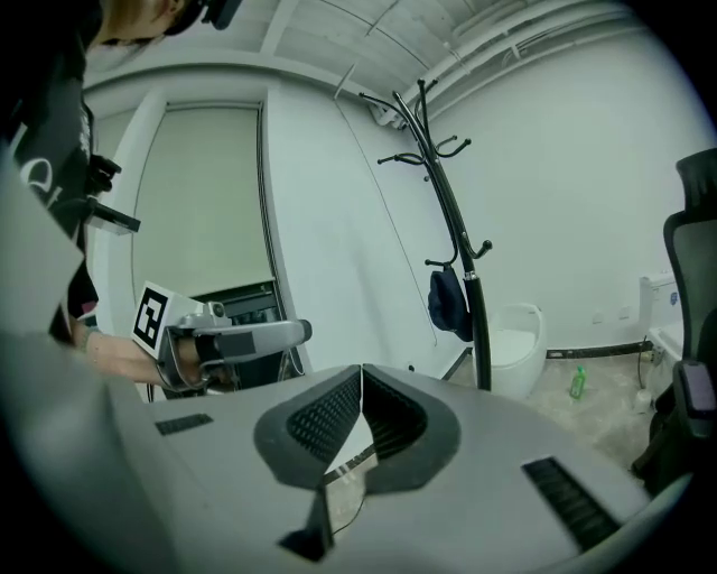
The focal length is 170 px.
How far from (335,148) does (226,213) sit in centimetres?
82.9

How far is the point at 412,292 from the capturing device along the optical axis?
3.950 feet

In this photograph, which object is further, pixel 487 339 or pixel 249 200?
pixel 249 200

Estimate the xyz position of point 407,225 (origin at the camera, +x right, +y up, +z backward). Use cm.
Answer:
(38.1, 46.3, -128.4)

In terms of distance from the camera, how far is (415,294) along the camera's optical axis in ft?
3.982

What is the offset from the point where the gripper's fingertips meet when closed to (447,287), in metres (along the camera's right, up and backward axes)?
(0.282, 0.042, -0.388)

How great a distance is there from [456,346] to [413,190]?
158.9cm

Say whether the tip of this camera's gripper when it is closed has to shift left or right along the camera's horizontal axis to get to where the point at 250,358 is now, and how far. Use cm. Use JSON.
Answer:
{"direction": "left", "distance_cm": 9.2}

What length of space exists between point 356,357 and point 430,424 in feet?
2.931

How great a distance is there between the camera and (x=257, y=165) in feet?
2.903

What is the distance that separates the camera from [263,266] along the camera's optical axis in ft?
2.857

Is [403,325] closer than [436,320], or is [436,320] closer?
[436,320]

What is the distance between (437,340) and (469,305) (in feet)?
3.225

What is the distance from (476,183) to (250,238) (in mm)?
1859

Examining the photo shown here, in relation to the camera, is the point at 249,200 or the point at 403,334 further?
the point at 403,334

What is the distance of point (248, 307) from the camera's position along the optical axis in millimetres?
848

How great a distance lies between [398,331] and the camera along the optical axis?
1.068m

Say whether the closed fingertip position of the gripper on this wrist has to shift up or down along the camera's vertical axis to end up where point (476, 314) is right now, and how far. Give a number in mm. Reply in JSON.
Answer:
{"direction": "down", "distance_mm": 41}

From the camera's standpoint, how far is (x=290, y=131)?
2.676 feet

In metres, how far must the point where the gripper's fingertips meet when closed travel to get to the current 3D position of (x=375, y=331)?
0.896

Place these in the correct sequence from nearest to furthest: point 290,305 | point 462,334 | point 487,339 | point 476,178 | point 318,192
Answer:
point 487,339 → point 462,334 → point 290,305 → point 318,192 → point 476,178

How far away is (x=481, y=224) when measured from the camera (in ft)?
4.334

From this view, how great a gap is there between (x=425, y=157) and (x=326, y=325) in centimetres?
80.4

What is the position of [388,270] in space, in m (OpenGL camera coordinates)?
(0.188, 0.086, -1.092)

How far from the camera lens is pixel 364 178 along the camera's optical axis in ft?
3.612

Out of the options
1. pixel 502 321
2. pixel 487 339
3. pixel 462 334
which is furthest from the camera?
pixel 502 321

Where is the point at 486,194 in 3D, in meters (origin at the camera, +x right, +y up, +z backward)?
(1.139, 0.800, -1.202)
